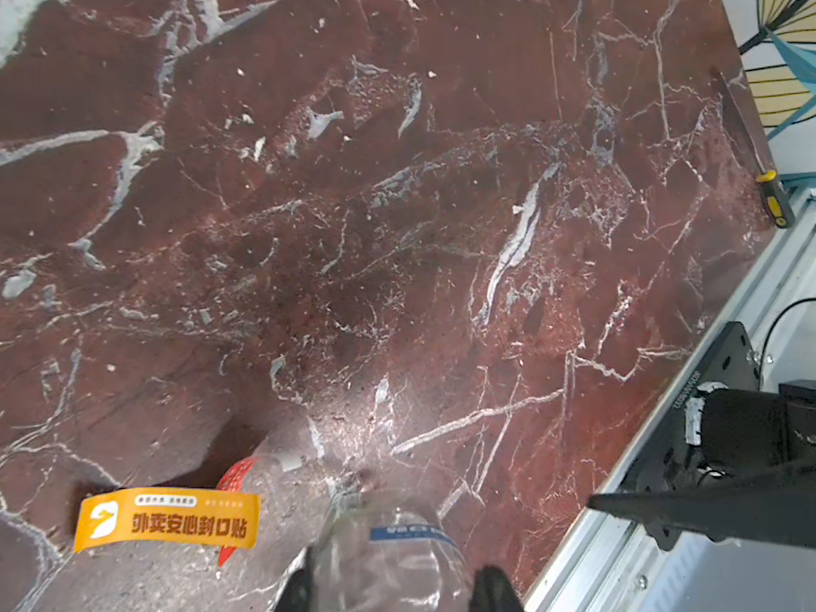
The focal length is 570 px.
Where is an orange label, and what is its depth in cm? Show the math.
Position in the image: (134, 514)
Edge pixels: (78, 521), (258, 516)
Size in the image = sqrt((258 - 78)^2 + (521 - 516)^2) = 180 px
True size: about 7.2 cm
Depth = focal length * true size / size in the image = 570 * 7.2 / 180 = 22.8 cm
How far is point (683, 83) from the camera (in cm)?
50.7
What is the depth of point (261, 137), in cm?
29.0
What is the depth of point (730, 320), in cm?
52.8
